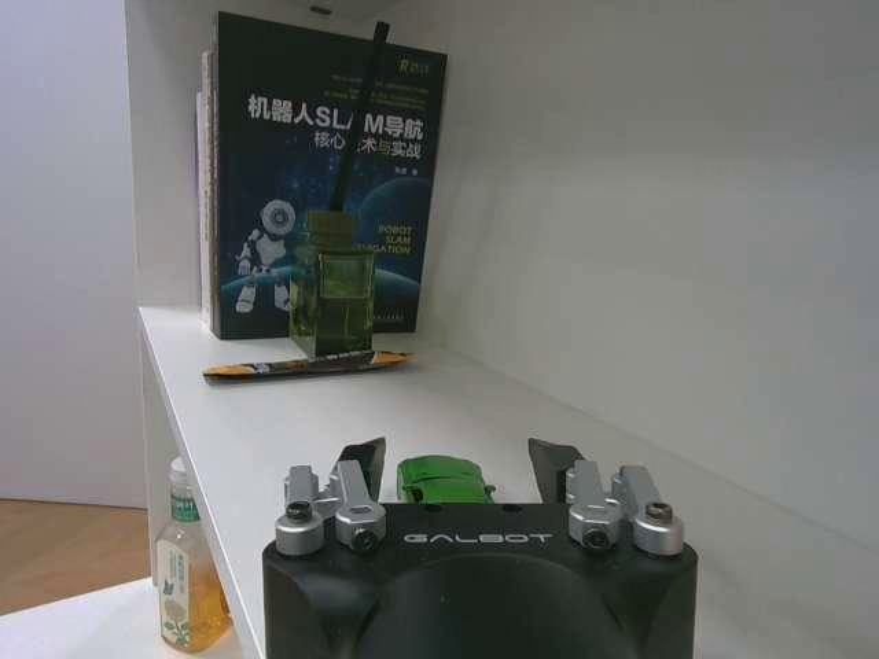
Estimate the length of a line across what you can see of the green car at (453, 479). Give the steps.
True size: about 3.6 cm
Endpoints: (398, 479), (484, 479)
Size in the image = 484 - 398 = 86 px
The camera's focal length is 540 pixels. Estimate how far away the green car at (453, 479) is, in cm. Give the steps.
Distance from the camera = focal length * true size / size in the image = 540 * 3.6 / 86 = 22.6 cm
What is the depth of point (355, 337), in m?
0.427
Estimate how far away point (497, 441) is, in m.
0.313
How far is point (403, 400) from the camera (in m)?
0.362
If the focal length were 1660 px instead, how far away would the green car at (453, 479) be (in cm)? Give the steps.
Distance from the camera = focal length * true size / size in the image = 1660 * 3.6 / 86 = 69.5 cm
